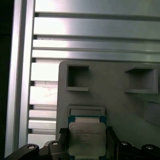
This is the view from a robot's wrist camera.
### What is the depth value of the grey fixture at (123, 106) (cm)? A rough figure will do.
Somewhere near 21 centimeters.

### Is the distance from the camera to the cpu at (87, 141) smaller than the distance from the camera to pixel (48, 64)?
Yep.

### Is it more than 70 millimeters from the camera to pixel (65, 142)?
Yep.

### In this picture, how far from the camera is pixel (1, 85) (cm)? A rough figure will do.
106 centimeters, roughly.

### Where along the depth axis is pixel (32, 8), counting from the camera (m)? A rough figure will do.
I'd estimate 0.23 meters.

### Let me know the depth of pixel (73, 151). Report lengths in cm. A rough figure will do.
It's 15 centimeters away.

